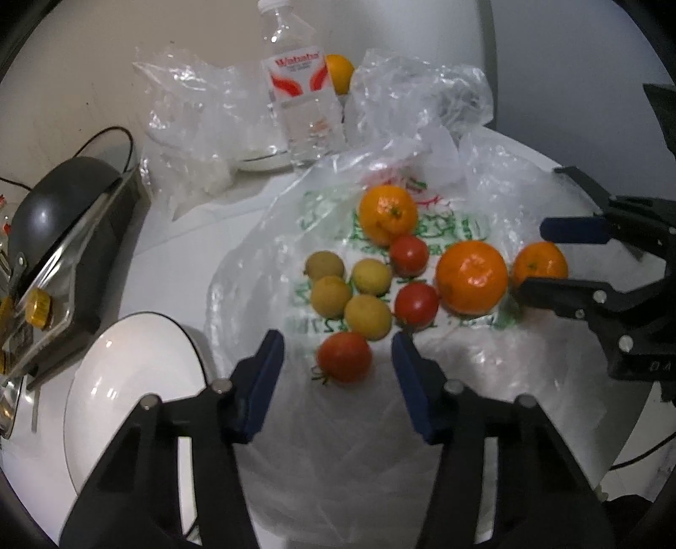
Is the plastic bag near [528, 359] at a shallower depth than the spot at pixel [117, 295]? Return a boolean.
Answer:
true
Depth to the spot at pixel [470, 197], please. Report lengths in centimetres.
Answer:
19.0 centimetres
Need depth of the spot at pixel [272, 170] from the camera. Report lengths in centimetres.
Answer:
33.7 centimetres
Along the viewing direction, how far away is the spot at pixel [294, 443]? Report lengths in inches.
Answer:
4.4 inches
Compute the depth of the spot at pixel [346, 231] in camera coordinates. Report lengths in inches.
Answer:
8.0 inches
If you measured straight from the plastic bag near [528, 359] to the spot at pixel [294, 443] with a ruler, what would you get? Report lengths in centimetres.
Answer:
13.8 centimetres
